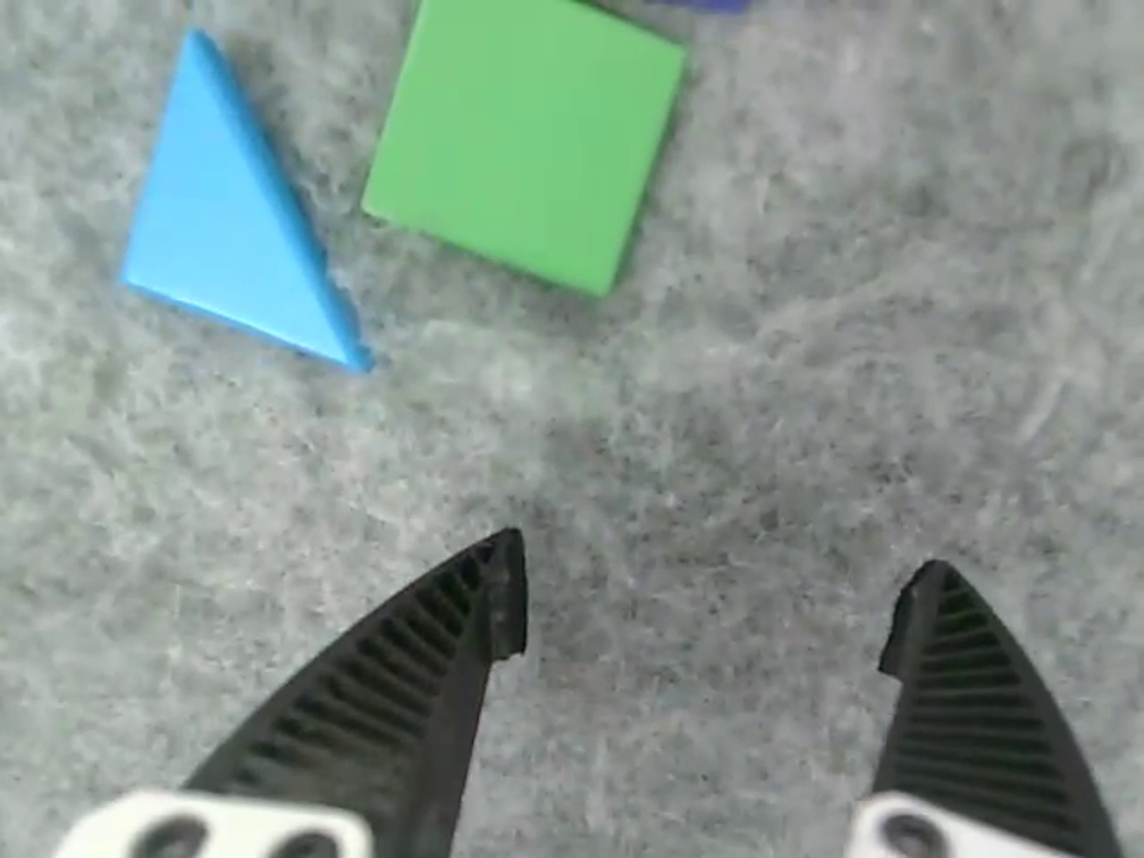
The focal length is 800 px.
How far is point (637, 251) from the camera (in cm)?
12.0
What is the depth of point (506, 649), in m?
0.112
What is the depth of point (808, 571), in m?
0.131
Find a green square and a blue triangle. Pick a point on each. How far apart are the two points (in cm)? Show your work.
Green square: at (529, 111), depth ≈ 10.7 cm
Blue triangle: at (224, 245), depth ≈ 10.8 cm
Gap across the image ≈ 4.5 cm
Depth gap = 10.8 − 10.7 = 0.1 cm
Distance = √(gap across the image² + depth gap²) = √(4.5² + 0.1²) = 4.5 cm
